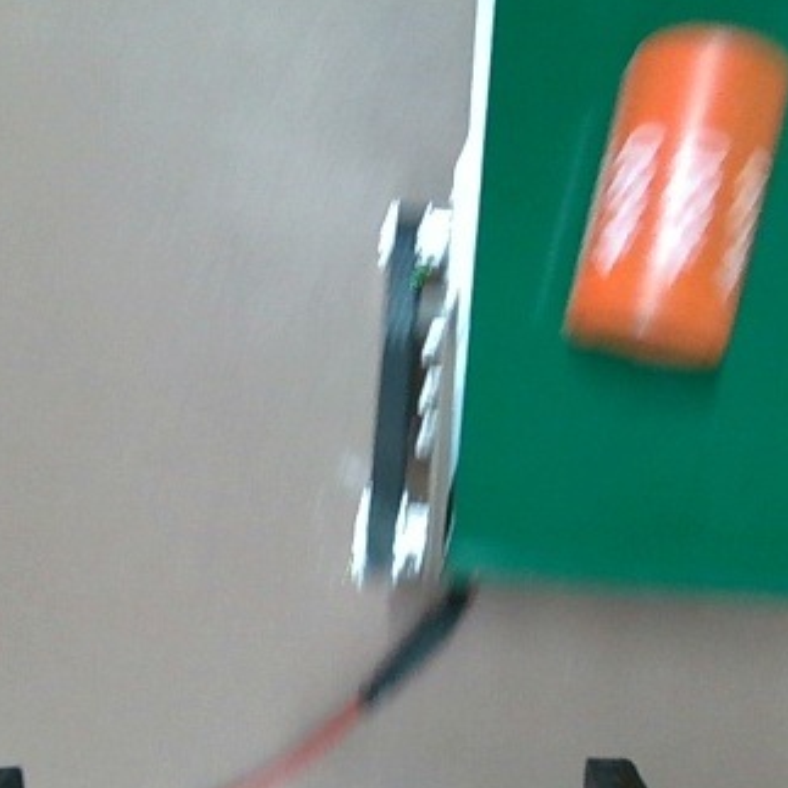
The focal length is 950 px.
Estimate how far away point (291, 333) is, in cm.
36.2
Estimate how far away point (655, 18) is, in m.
0.29
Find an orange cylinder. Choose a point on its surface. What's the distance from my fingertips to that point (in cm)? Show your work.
Where the fingertips would meet: pixel (311, 785), depth ≈ 16.4 cm
Orange cylinder: pixel (701, 98), depth ≈ 26.2 cm
Forward = object depth − fingertip depth = 26.2 − 16.4 = 9.8 cm
Right of the fingertips ≈ 10.2 cm
Down from the fingertips ≈ -15.4 cm
Total distance = √(forward² + right² + down²) = √(9.8² + 10.2² + (-15.4)²) = 20.9 cm
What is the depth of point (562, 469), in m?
0.29
